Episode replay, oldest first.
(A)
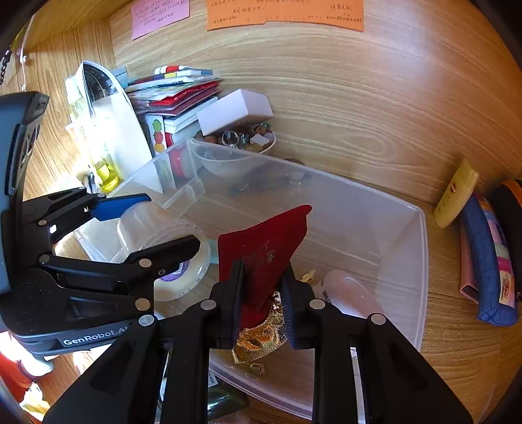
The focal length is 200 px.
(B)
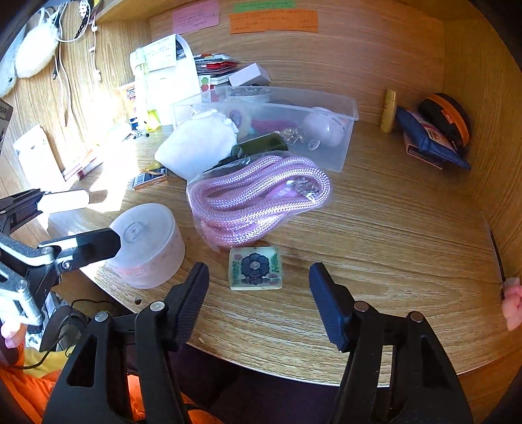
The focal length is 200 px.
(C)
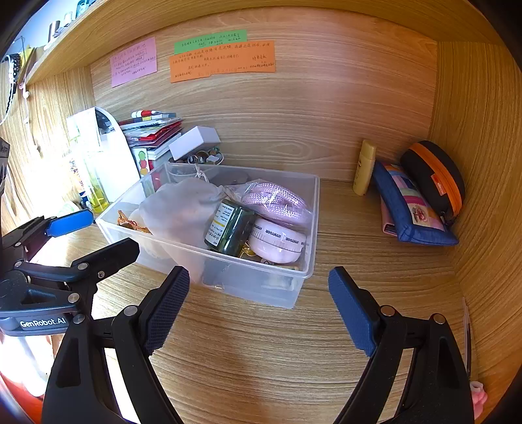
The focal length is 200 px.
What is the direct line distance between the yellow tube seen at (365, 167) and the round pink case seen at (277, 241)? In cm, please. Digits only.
23.1
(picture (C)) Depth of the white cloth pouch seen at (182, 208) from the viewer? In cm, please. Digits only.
19.9
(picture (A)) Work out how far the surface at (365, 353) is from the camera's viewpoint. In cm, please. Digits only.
5.4
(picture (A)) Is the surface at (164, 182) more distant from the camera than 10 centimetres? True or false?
true
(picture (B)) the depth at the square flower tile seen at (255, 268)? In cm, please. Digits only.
12.6
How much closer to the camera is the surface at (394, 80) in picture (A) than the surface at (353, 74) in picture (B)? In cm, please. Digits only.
17.5
